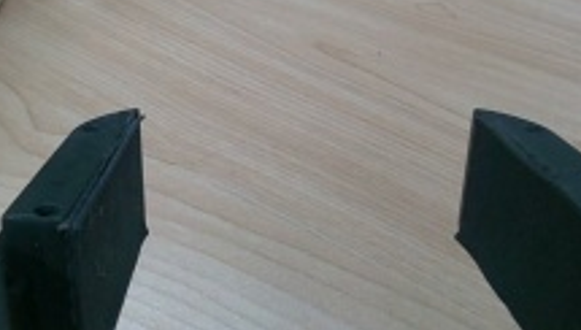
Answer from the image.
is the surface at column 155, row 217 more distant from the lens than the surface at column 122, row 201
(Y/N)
Y

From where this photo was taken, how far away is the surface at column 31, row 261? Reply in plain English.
The depth is 0.070 m.

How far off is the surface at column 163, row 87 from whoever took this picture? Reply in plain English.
It's about 0.248 m away.

